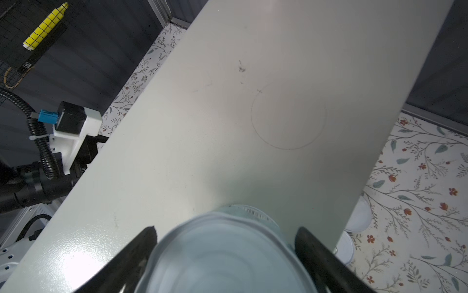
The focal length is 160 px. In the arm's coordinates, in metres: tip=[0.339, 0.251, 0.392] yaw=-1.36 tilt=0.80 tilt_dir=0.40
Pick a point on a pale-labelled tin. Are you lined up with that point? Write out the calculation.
Pale-labelled tin: pixel (228, 259)
Going straight down, the gripper lands at: (223, 236)
Gap right in the picture ≈ 0.006 m
Gap up in the picture ≈ -0.003 m
Picture right, in the arm's axes = (cos(yaw), sin(yaw)) = (cos(-1.36), sin(-1.36)) = (0.209, -0.978)
Picture up, in the arm's axes = (-sin(yaw), cos(yaw)) = (0.978, 0.209)
Move = gap right × picture right + gap up × picture up = 0.006 × (0.209, -0.978) + (-0.003) × (0.978, 0.209) = (-0.002, -0.006) m
Goal = tip + move = (0.339, 0.251) + (-0.002, -0.006) = (0.337, 0.245) m
Length of the move = √((-0.002)² + (-0.006)²) = 0.006 m
Lined up (within 0.02 m)? 0.006 < 0.02, so yes
